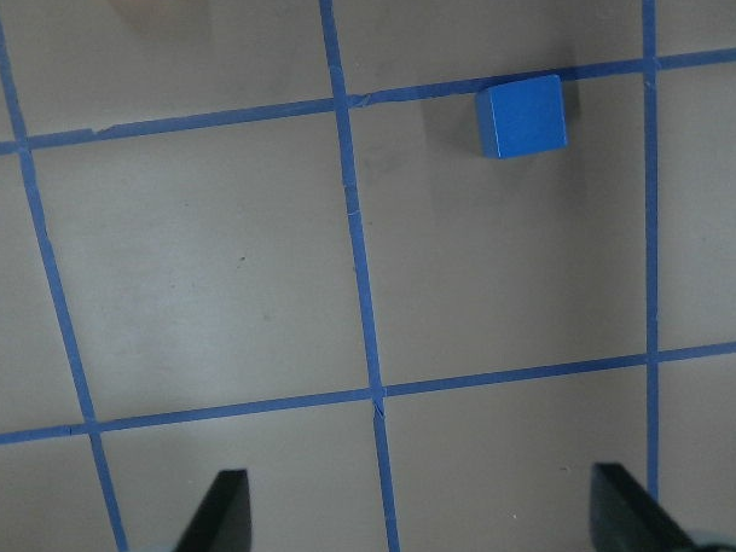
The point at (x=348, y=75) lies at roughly 42.2 centimetres from the camera.
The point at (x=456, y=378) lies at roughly 47.9 centimetres from the camera.
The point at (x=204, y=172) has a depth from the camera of 43.8 centimetres.
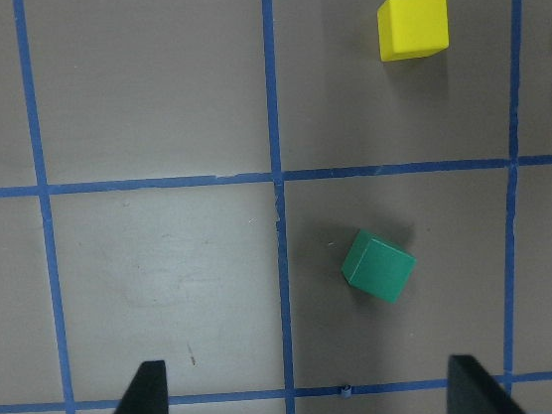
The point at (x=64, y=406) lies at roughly 50.3 centimetres from the camera.
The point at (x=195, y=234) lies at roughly 47.8 centimetres from the camera.
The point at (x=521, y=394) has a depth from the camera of 51.8 centimetres.
